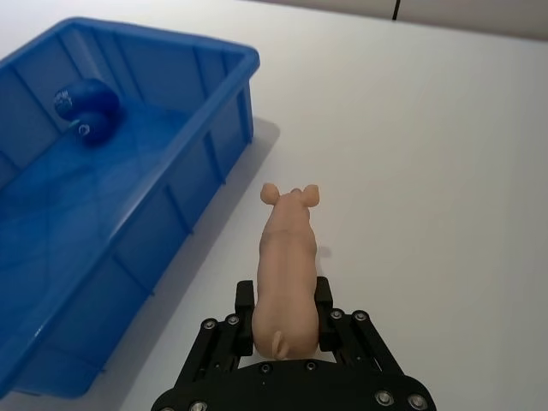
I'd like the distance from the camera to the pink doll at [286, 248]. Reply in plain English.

Along the camera's viewing axis, the pink doll at [286, 248] is 0.161 m out.

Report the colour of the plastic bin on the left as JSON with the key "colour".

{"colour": "blue"}

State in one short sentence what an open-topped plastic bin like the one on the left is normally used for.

It is normally used for storing or carrying things.

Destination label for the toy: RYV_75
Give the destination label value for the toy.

RYV_75

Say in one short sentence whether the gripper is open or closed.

The gripper is closed around a toy pig.

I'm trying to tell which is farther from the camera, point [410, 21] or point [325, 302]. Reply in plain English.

Depth comparison of point [410, 21] and point [325, 302]: the farther is point [410, 21].

